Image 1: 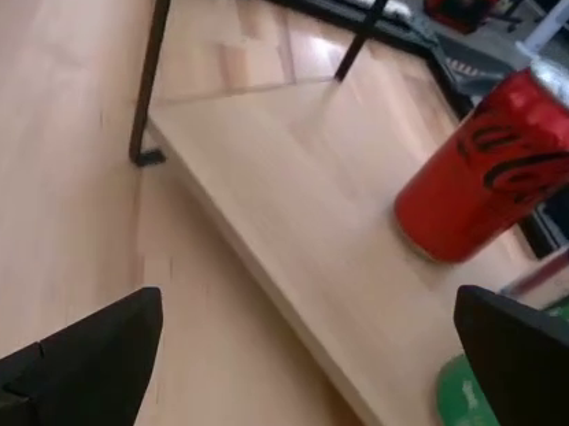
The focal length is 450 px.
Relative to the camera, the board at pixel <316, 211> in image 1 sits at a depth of 283 mm.
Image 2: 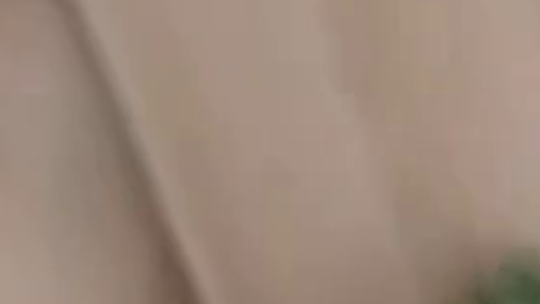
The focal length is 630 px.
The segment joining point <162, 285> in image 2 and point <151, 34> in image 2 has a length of 123 mm.
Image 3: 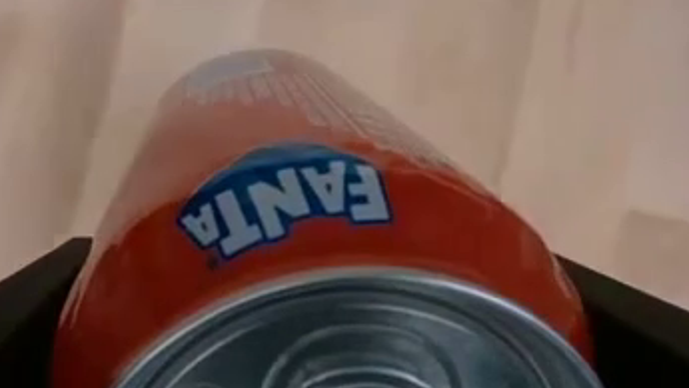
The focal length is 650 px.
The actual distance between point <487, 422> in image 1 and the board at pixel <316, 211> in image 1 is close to 146 mm.
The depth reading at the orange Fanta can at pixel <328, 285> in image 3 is 59 mm.
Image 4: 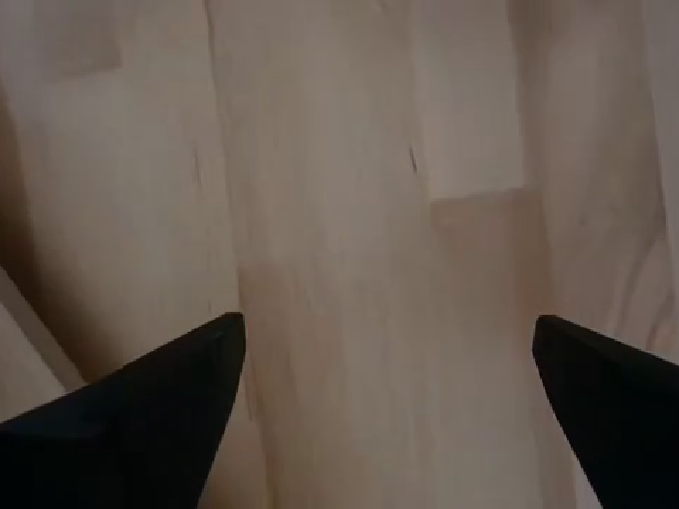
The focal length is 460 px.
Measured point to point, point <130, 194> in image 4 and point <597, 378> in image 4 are 216 mm apart.
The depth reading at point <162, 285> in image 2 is 309 mm.
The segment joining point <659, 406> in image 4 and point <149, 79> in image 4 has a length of 238 mm.
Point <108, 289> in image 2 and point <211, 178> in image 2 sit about 83 mm from each other.
